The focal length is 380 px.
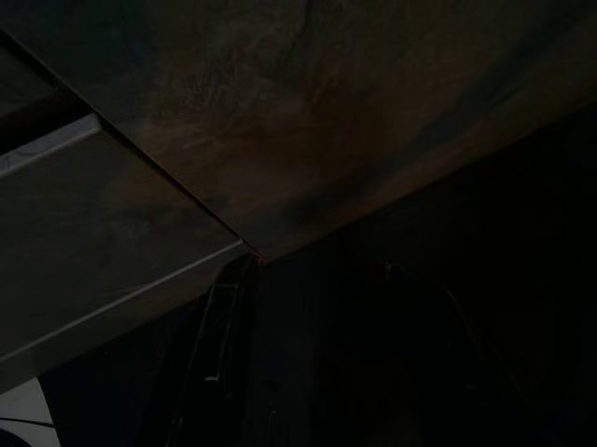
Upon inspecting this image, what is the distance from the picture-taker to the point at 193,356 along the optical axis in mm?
72
